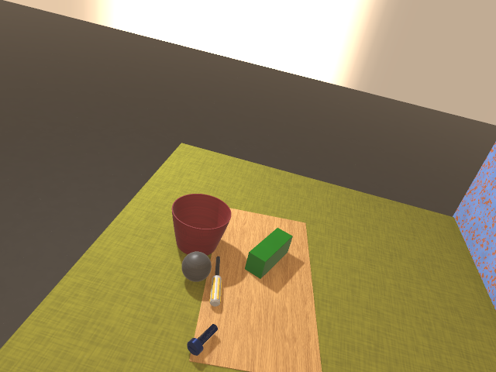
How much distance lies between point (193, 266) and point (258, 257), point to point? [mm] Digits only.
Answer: 157
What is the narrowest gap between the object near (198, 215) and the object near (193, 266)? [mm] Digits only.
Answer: 27
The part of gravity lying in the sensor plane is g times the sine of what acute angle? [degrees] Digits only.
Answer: 59
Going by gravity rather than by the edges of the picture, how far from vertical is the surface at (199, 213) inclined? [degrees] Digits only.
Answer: 12
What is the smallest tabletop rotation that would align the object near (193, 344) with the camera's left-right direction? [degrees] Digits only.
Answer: 56
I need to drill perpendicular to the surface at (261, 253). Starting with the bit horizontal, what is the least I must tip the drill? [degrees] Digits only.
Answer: 89
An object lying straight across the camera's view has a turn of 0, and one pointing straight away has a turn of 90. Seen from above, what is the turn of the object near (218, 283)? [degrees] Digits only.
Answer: 89
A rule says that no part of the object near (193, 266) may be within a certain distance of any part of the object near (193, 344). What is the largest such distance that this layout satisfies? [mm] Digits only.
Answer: 114
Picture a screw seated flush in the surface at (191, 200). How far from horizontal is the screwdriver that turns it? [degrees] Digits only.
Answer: 10
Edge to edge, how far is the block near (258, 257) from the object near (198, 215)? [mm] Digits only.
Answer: 78
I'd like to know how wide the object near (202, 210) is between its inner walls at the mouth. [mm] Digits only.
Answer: 140
